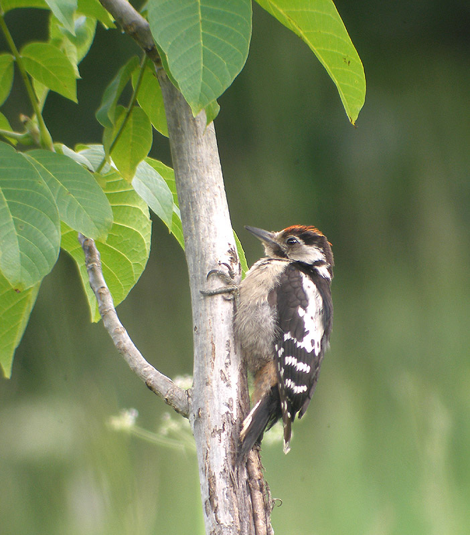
Q: What is the longest dimension of the branch fork at 124,338 in cm? Reply in plain English.
A: The physical length of the branch fork at 124,338 comes to roughly 14.6 centimetres.
Q: How wide must the gripper open to fit around the juvenile woodpecker at 283,327 in cm? Reply in plain English.
A: The juvenile woodpecker at 283,327 is approximately 8.4 centimetres in width.
Q: distance camera the juvenile woodpecker at 283,327
Measure in cm. Reply in plain English.
A: Seen from the camera, the juvenile woodpecker at 283,327 lies at a depth of 70.3 centimetres.
